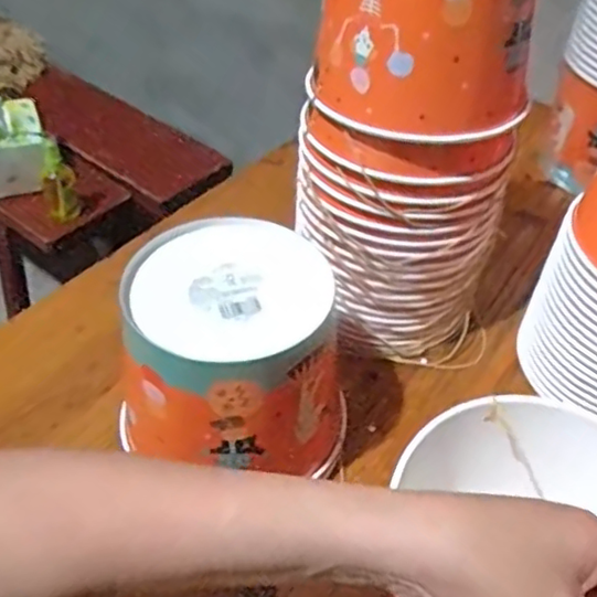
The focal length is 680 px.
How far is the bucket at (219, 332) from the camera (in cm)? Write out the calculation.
Opposite edges: (232, 216), (232, 468)
Actual size ≈ 17.2 cm
Apparent size = 468 − 216 = 252 px
Distance from the camera = focal length × actual size / apparent size = 680 × 17.2 / 252 = 46.4 cm
